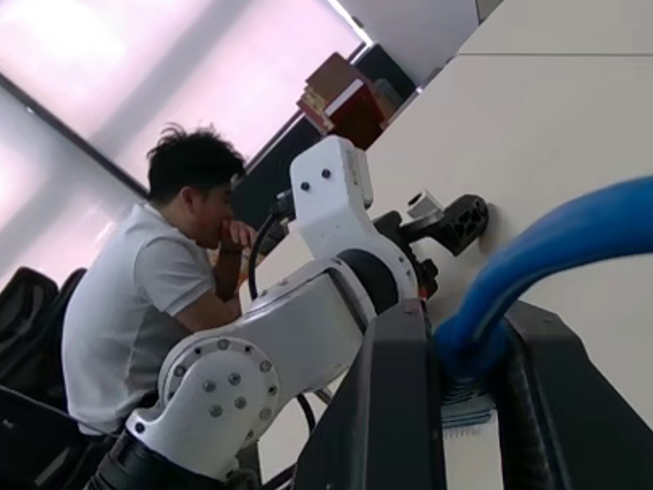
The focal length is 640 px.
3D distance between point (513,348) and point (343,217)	28.6 centimetres
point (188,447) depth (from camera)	28.3 centimetres
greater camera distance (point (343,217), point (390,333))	point (343,217)
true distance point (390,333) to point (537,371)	1.9 centimetres
